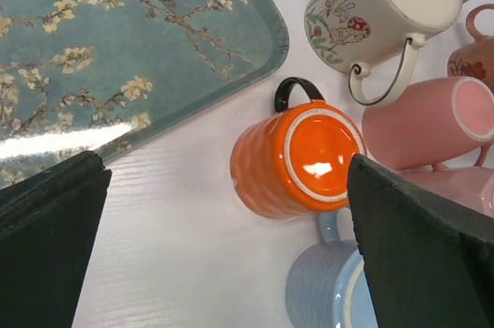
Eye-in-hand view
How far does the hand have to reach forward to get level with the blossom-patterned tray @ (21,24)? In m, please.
around 0.173 m
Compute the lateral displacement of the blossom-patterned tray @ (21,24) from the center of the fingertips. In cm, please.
left: 16.8 cm
